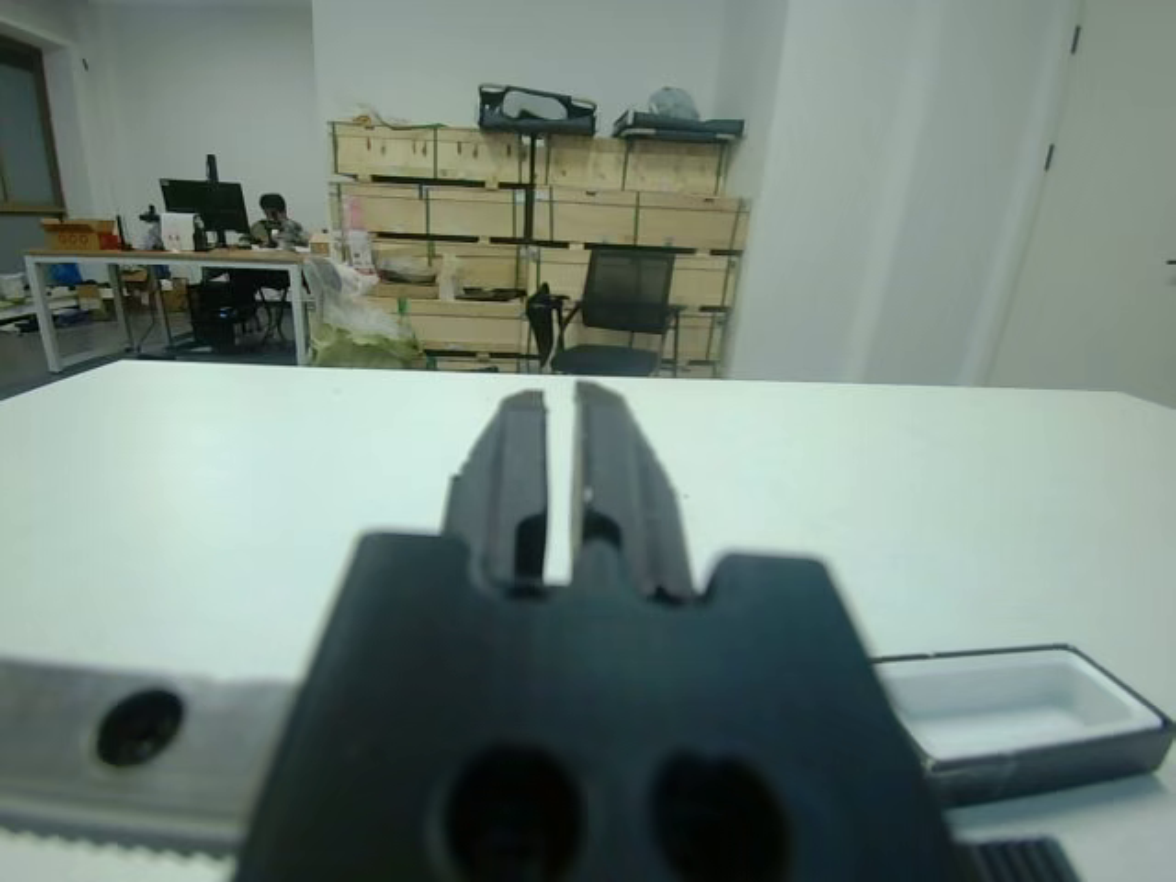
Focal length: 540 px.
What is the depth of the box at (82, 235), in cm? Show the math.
Real size ≈ 34.7 cm
Edge pixels: (46, 235), (116, 235)
Size in pixels = 116 − 46 = 70 px
Distance = focal length × real size ÷ size in pixels = 540 × 34.7 ÷ 70 = 267.7 cm
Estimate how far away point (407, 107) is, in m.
2.840
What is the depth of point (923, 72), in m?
2.073
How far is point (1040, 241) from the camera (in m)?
2.111
